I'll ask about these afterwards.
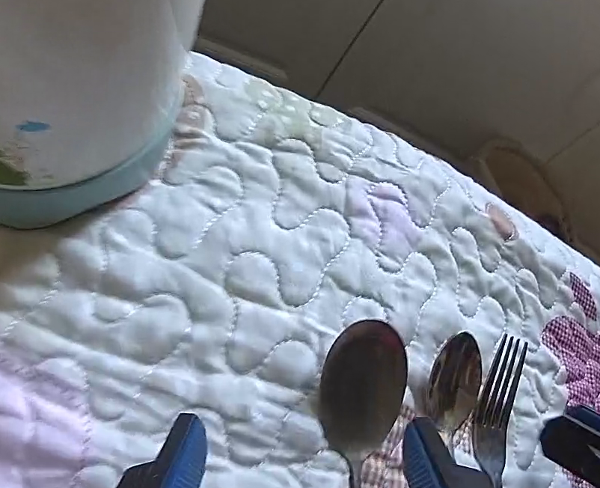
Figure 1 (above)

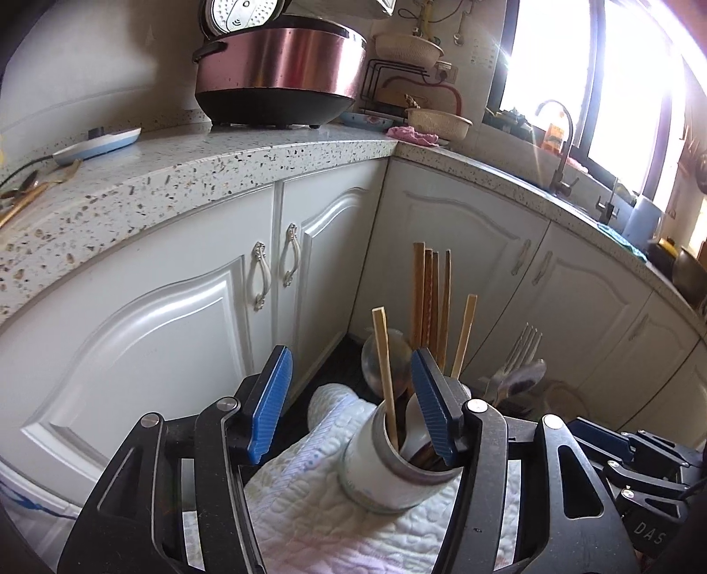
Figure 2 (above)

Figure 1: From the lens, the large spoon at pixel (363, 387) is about 6.2 inches away.
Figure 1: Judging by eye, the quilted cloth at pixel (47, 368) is 5.0 inches from the camera.
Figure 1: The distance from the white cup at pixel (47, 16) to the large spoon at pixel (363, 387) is 5.9 inches.
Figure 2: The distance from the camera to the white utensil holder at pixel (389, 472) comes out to 6.2 inches.
